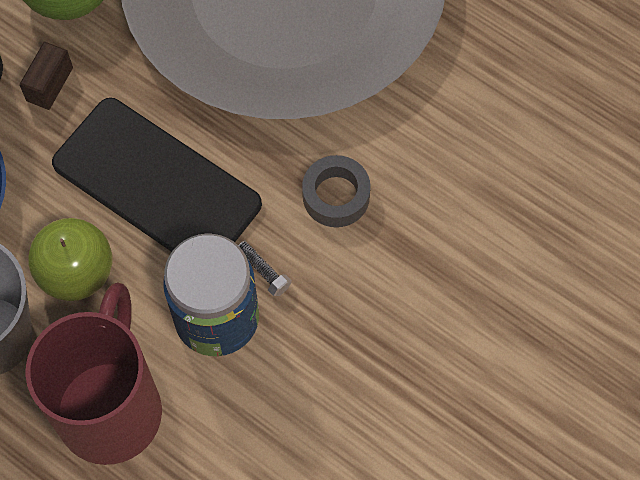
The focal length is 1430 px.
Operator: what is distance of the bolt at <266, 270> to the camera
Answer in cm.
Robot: 104.8 cm
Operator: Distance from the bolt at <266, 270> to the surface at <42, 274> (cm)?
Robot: 16.1 cm
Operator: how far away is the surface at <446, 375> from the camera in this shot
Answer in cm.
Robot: 103.0 cm
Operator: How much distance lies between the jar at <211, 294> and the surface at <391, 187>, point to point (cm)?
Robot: 19.8 cm
